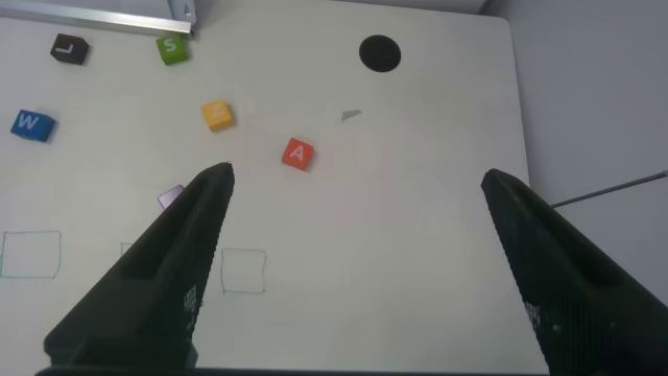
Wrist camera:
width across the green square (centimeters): 3
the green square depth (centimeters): 42
